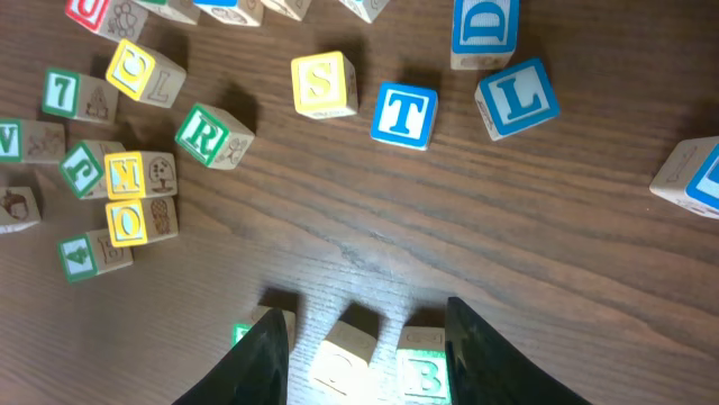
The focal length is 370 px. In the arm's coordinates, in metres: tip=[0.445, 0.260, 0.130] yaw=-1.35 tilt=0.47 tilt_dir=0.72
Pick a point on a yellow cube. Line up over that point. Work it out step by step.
Yellow cube: at (343, 362)
Where the gripper would land: (408, 252)
Error right in the picture ≈ -0.034 m
Error up in the picture ≈ -0.062 m
Picture right, in the arm's axes = (cos(yaw), sin(yaw)) = (cos(-1.35), sin(-1.35)) = (0.219, -0.976)
Picture up, in the arm's axes = (-sin(yaw), cos(yaw)) = (0.976, 0.219)
Move = error right · picture right + error up · picture up = -0.034 · (0.219, -0.976) + (-0.062) · (0.976, 0.219) = (-0.068, 0.020) m
Target = tip + move = (0.445, 0.260) + (-0.068, 0.020) = (0.377, 0.280) m
Distance to move = √((-0.068)² + 0.020²) = 0.071 m
Lined up to begin with (within 0.02 m)? 0.071 ≥ 0.02, so no
